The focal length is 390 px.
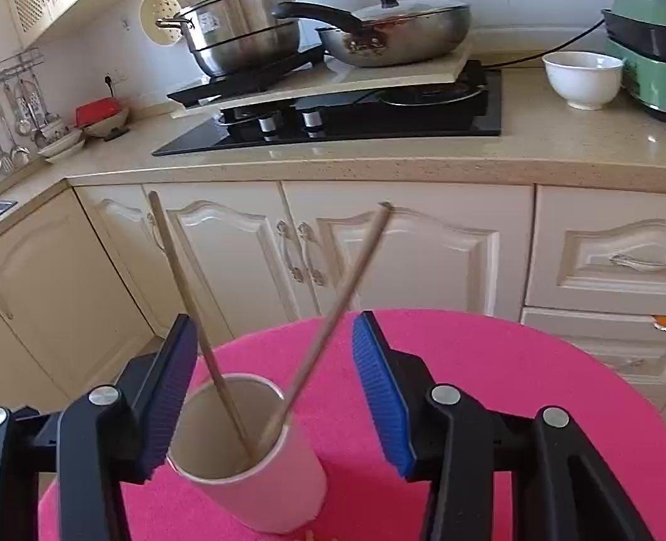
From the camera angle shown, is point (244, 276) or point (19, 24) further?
point (19, 24)

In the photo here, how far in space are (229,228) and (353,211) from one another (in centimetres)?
29.1

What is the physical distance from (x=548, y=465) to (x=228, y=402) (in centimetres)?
20.2

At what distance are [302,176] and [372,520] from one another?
1.592 feet

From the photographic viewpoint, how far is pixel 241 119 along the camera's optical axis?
824mm

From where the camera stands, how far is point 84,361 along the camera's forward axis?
3.589 ft

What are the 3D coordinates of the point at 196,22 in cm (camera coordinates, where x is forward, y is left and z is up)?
(65.6, 27.4, 51.6)

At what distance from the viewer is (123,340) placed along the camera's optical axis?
1.242 m

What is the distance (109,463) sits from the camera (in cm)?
6.0

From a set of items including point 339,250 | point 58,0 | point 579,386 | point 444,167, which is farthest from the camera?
point 58,0

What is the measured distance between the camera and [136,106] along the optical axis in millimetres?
1433

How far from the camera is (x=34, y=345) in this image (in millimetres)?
918

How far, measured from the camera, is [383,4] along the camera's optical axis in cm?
61.1

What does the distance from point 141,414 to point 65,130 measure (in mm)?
1671

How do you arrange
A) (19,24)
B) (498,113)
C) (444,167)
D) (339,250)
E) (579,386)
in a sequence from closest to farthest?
1. (579,386)
2. (444,167)
3. (498,113)
4. (339,250)
5. (19,24)

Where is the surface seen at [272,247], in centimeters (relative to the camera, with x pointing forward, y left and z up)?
(73.9, 11.6, 4.3)

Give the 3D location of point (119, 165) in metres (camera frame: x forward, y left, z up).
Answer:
(0.849, 0.536, 0.257)

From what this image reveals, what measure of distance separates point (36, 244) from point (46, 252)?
0.143ft

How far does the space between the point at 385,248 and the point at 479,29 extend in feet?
2.071

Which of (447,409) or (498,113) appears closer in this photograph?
(447,409)

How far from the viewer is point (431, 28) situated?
54.2 centimetres

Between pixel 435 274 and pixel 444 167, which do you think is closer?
pixel 444 167

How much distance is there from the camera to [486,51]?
804 millimetres
